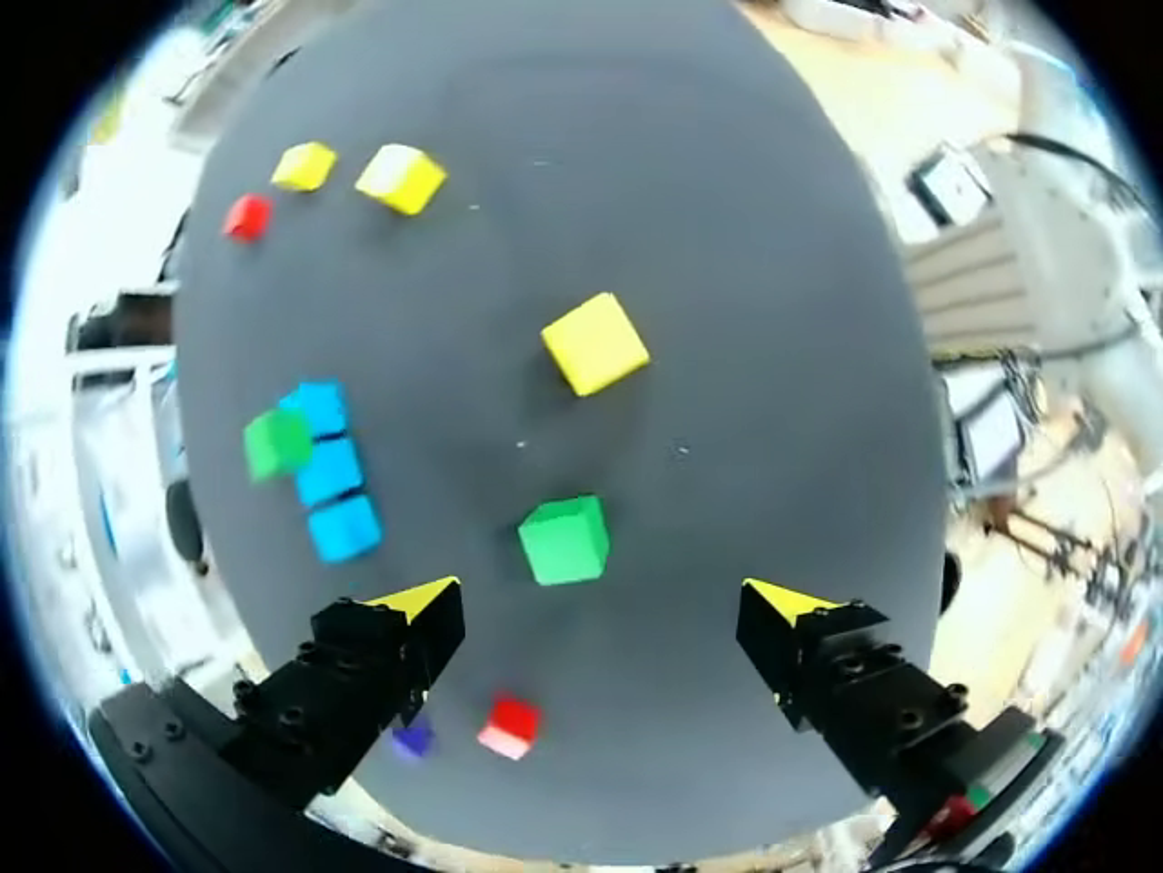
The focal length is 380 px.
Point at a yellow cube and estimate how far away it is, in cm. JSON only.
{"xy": [595, 344], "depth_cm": 14.0}
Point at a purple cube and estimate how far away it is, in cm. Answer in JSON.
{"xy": [413, 737], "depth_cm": 21.7}
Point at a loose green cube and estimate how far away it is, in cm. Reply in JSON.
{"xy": [566, 539], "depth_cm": 15.4}
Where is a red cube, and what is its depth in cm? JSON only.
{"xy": [511, 730], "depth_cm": 18.5}
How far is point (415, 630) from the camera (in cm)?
7.2
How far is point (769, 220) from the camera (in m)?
0.15
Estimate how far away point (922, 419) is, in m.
0.15
